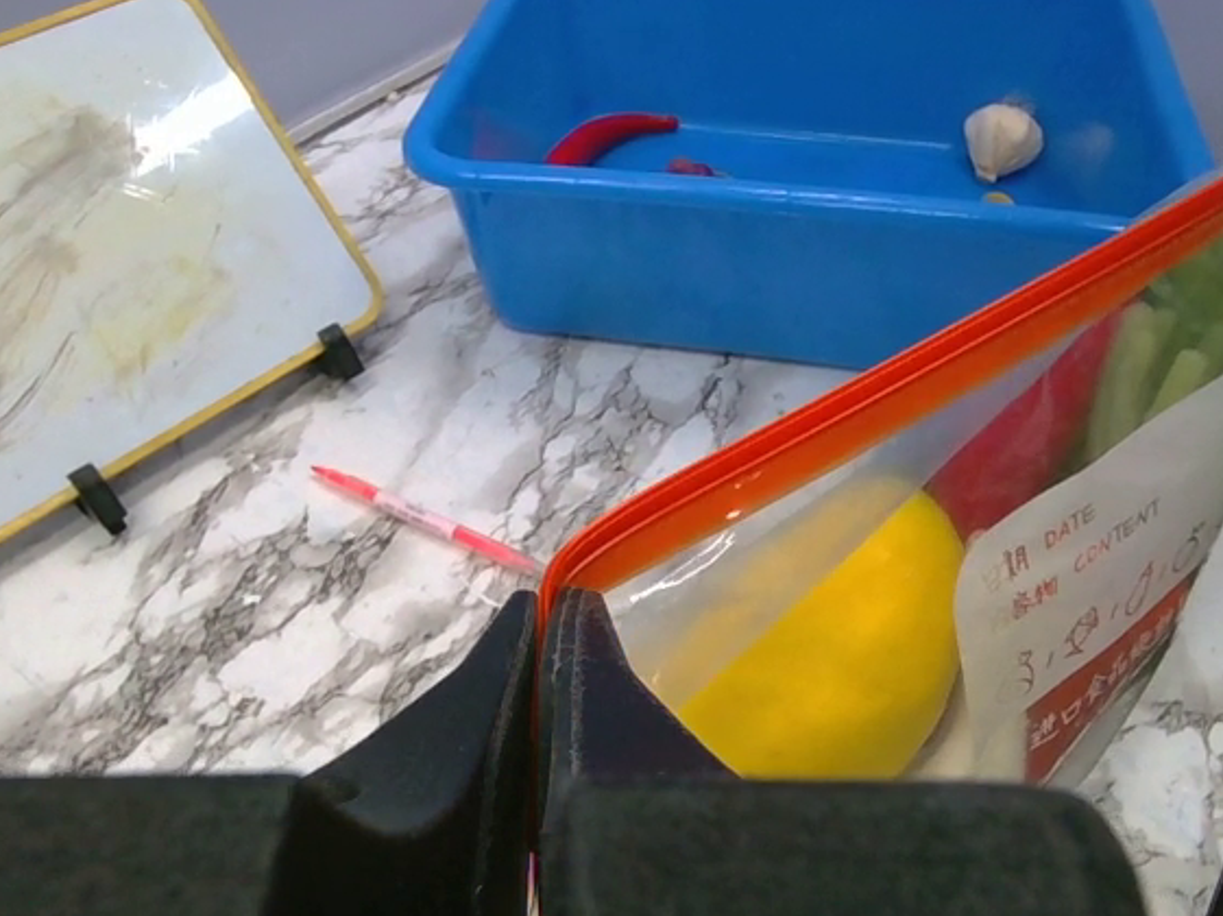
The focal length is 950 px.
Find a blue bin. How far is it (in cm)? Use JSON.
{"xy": [820, 62], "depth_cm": 65.8}
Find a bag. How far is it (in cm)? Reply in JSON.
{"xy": [1006, 469], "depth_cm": 17.9}
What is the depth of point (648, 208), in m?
0.456
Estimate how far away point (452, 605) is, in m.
0.445
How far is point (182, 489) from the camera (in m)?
0.496
